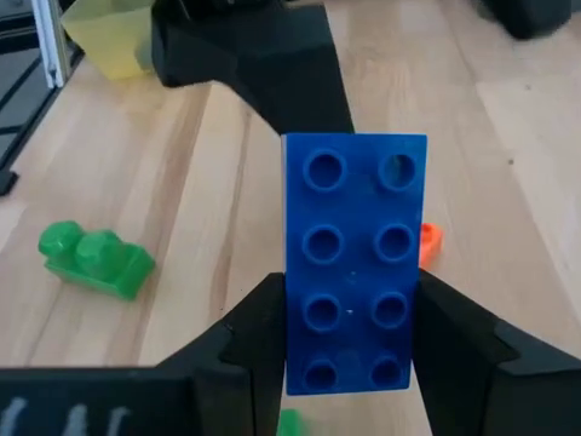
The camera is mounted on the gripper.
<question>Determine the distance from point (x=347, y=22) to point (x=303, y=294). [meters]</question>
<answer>0.392 metres</answer>
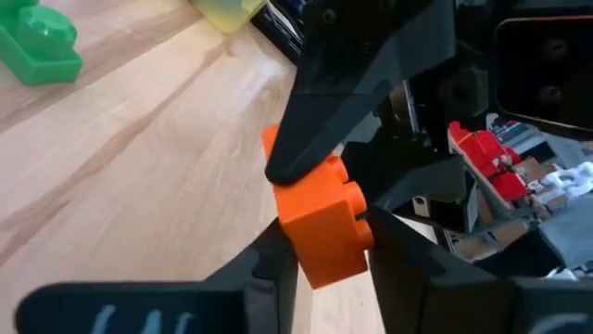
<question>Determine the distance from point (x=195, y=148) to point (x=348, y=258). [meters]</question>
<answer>0.193 metres</answer>
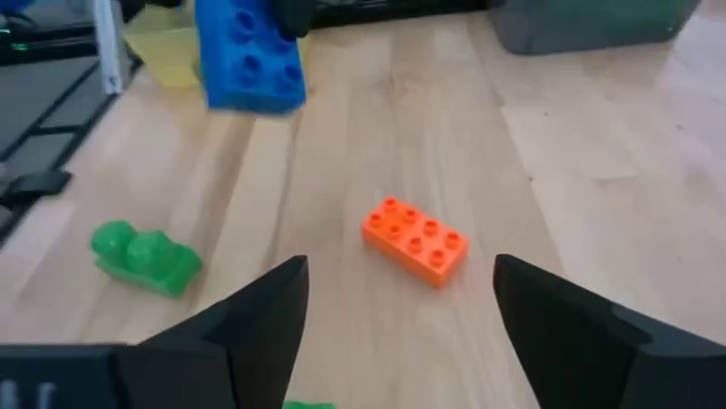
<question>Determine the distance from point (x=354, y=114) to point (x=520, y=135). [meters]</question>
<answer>0.148 metres</answer>
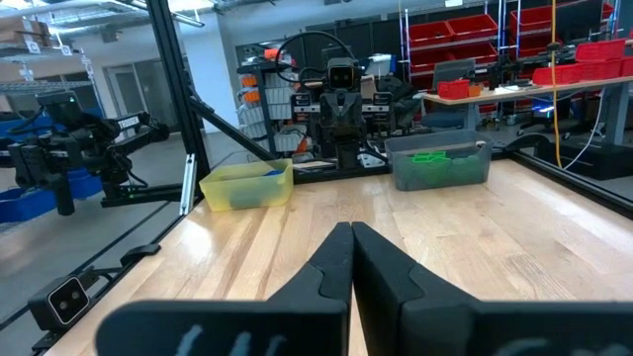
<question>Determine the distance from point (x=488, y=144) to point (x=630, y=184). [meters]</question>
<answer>2.455 metres</answer>
